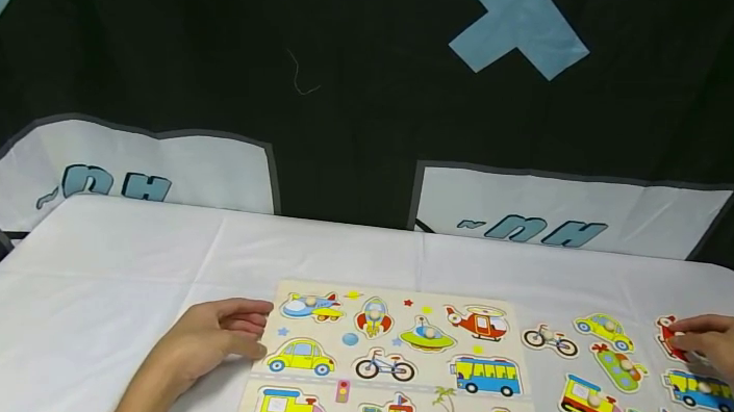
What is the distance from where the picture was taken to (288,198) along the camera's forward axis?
730 mm

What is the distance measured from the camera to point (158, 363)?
0.452 m

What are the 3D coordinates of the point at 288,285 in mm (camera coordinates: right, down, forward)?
(-96, 110, 638)

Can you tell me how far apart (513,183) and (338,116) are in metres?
0.252

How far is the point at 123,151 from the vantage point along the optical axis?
695 mm

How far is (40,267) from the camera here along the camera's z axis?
2.112 feet

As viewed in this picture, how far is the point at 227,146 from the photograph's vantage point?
668 mm

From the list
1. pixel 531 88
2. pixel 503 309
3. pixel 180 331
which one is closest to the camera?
pixel 180 331

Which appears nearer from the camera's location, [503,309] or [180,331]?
[180,331]

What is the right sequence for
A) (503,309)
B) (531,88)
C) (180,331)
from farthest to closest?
1. (503,309)
2. (531,88)
3. (180,331)

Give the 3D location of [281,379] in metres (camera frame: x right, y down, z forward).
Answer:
(-0.087, 0.200, 0.528)

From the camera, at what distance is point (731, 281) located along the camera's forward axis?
0.705m

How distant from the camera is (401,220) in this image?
2.388ft

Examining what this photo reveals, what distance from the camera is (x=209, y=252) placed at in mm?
679

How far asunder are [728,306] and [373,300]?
0.483 meters

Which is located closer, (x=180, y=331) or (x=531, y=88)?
(x=180, y=331)

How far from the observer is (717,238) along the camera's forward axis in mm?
695

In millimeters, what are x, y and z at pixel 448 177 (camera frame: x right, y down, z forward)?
(108, -43, 667)

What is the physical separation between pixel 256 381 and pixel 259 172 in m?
0.307

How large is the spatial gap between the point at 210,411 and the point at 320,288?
19.9 cm

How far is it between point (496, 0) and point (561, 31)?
0.256 ft

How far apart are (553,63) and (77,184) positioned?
66.2 cm
